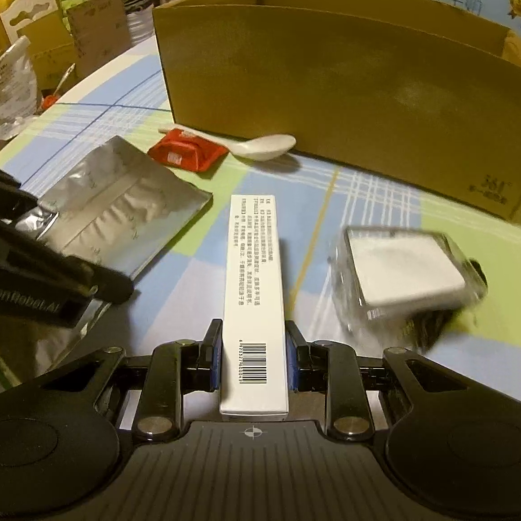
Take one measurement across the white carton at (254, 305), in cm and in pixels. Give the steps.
Physical size ≈ 2.2 cm
Endpoints: (224, 305), (283, 305)
Size in the image = 283 - 224 = 59 px
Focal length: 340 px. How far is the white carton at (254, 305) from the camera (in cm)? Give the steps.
Distance = focal length * physical size / size in the image = 340 * 2.2 / 59 = 12.7 cm
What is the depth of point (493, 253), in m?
0.209
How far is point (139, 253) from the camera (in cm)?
19.8
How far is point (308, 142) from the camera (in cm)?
27.4
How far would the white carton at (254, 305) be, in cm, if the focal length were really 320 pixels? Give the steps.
Distance = focal length * physical size / size in the image = 320 * 2.2 / 59 = 11.9 cm
